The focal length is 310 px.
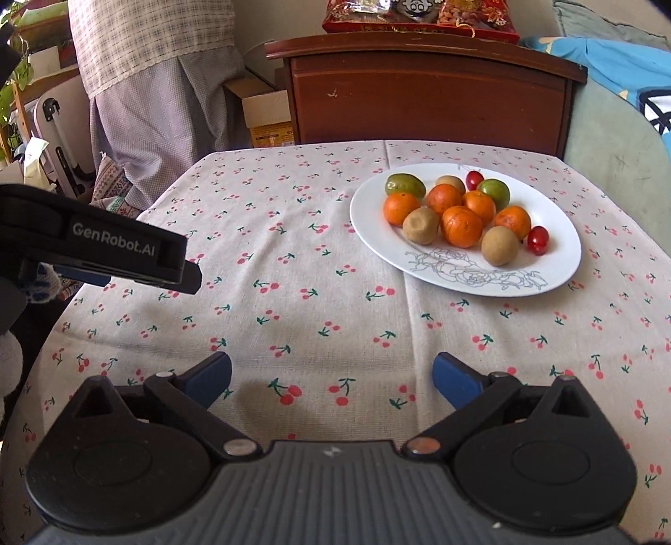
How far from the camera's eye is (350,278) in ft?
0.70

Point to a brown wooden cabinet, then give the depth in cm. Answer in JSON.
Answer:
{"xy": [427, 90], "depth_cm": 37.6}

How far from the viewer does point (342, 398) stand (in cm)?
14.7

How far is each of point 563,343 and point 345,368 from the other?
0.14 m

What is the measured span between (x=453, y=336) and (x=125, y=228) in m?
0.17

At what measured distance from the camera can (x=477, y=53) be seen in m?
0.31

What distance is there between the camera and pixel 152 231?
0.339ft

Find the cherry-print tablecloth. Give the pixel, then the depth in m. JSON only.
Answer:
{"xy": [318, 268], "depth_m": 0.226}

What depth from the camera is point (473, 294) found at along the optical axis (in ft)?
0.57

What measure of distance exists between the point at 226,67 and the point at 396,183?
561 mm

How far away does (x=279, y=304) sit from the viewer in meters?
0.20

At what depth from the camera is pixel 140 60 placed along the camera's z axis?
0.40m

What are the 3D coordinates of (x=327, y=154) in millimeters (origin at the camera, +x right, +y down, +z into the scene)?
(-5, -171, 396)

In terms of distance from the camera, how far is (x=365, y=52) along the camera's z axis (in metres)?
0.35

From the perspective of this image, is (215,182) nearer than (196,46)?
Yes

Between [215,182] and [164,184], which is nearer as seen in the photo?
[215,182]

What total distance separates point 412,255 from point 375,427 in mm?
119

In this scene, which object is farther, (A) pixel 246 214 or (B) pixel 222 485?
(A) pixel 246 214

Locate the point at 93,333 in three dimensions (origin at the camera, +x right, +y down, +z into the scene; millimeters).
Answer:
(-183, 40, 187)
